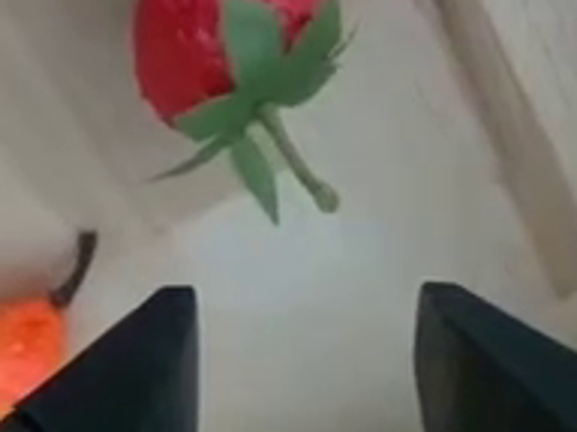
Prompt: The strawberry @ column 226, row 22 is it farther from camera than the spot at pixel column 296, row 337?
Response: no

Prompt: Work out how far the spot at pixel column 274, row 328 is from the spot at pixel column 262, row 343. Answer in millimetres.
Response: 4 millimetres

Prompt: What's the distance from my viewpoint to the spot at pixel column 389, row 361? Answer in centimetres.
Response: 21 centimetres

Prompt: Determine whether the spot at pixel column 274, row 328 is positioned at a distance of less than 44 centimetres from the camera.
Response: yes

